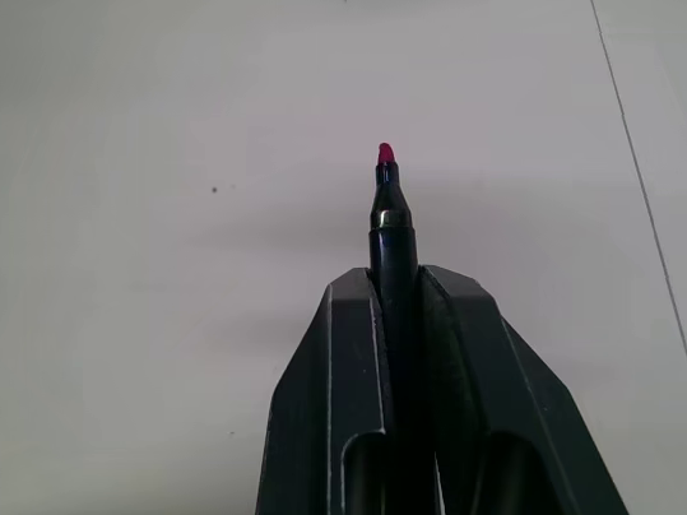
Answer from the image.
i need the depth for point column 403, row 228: approx. 9.6 centimetres
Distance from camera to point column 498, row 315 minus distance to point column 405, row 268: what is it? approx. -2.0 centimetres
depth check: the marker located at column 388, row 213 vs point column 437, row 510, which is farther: the marker located at column 388, row 213
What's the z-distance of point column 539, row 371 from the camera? approx. 6.6 centimetres
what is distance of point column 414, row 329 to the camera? approx. 8.6 centimetres
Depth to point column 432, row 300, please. approx. 8.1 centimetres
